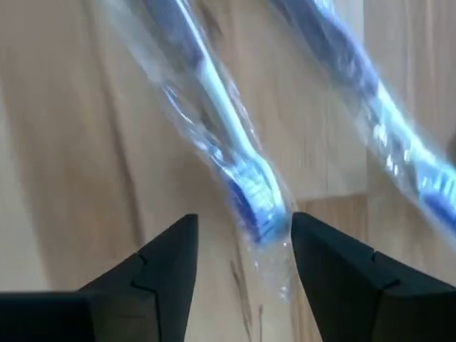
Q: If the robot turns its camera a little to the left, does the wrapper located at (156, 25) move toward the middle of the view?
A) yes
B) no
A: A
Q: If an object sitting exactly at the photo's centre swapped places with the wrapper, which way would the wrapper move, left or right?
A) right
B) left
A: A
